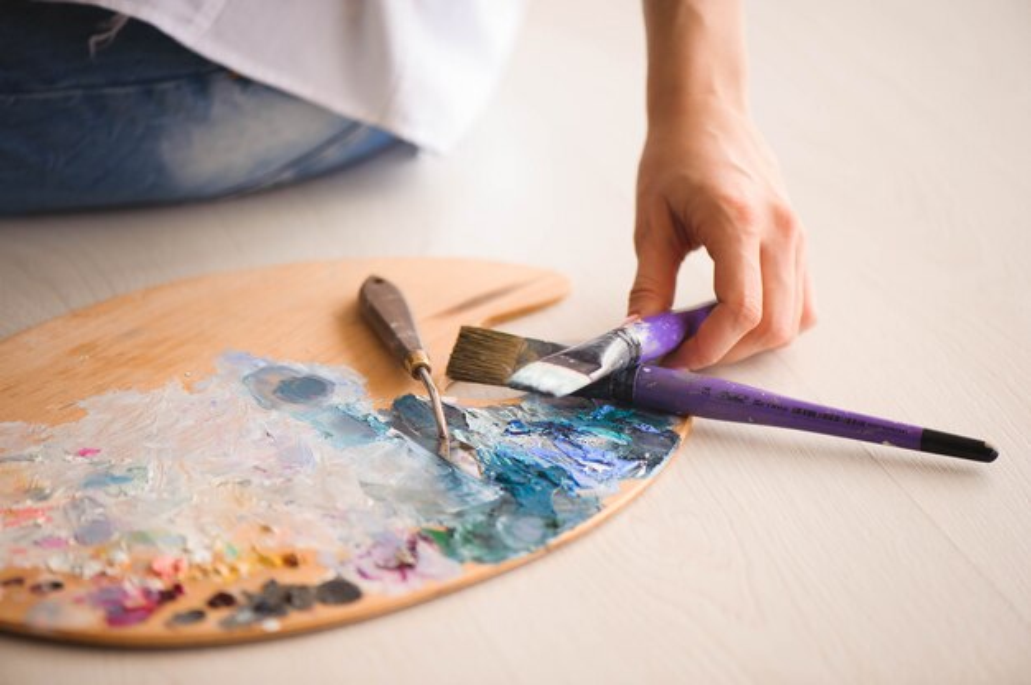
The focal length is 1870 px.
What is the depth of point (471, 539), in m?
0.732
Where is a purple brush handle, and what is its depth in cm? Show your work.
Pixel: (761, 409)
Opposite edges: (633, 386), (919, 438)
Apparent span = √((919 − 633)² + (438 − 386)²) = 291 px
Physical span ≈ 12.4 cm
Depth = focal length × physical span / apparent span = 1870 × 12.4 / 291 = 79.7 cm
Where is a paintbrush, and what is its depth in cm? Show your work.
Pixel: (700, 396)
Opposite edges: (453, 351), (997, 455)
Apparent span = √((997 − 453)² + (455 − 351)²) = 554 px
Physical span ≈ 23.5 cm
Depth = focal length × physical span / apparent span = 1870 × 23.5 / 554 = 79.3 cm
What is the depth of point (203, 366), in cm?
81.8
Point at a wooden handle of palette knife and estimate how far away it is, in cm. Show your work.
Pixel: (392, 321)
Opposite edges: (366, 279), (427, 369)
Apparent span = √((427 − 366)² + (369 − 279)²) = 109 px
Physical span ≈ 4.9 cm
Depth = focal length × physical span / apparent span = 1870 × 4.9 / 109 = 84.1 cm
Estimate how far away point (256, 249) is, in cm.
95.2
